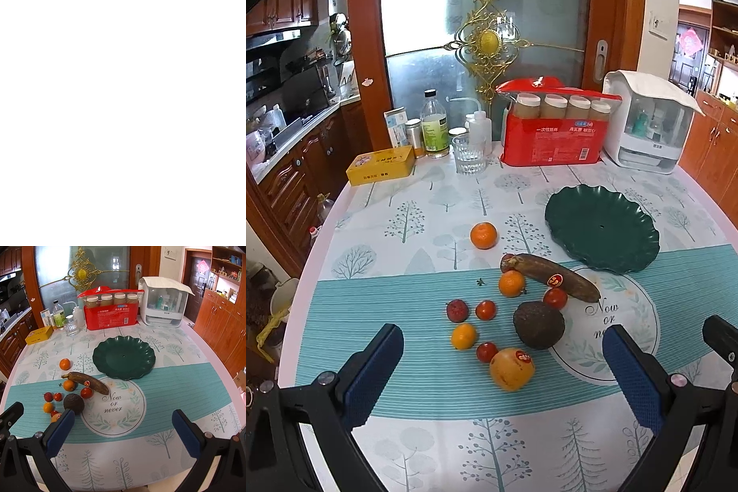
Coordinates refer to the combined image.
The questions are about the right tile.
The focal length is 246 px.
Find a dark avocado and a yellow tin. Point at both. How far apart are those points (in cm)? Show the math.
Dark avocado: at (539, 325), depth ~ 28.9 cm
Yellow tin: at (380, 165), depth ~ 55.2 cm
Gap across the image ~ 48.1 cm
Depth gap = 55.2 - 28.9 = 26.3 cm
Straight-line distance = sqrt(gap across the image**2 + depth gap**2) = sqrt(48.1**2 + 26.3**2) = 54.8 cm
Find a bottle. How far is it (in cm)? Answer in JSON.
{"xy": [434, 125], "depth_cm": 57.0}
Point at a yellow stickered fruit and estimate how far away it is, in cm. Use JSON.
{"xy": [511, 369], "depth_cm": 25.1}
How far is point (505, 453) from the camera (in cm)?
22.6
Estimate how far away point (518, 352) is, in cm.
27.0
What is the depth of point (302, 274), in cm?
38.4
